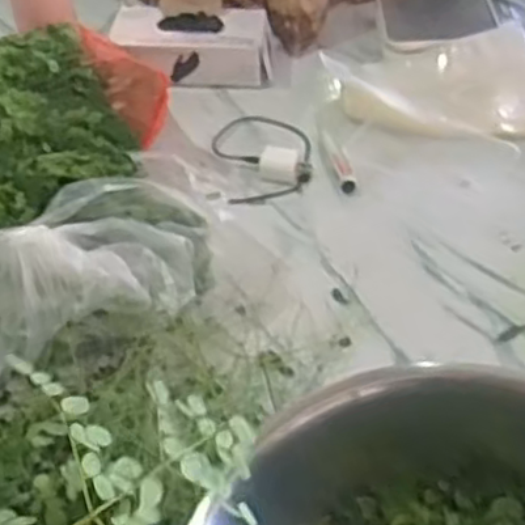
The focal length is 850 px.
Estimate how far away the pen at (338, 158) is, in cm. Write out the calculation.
Edges: (322, 130), (353, 193)
Real span parallel to the image plane: about 8.3 cm
Apparent span = sqrt((353 - 322)^2 + (193 - 130)^2) = 70 px
Distance = focal length * real span / apparent span = 850 * 8.3 / 70 = 100.8 cm
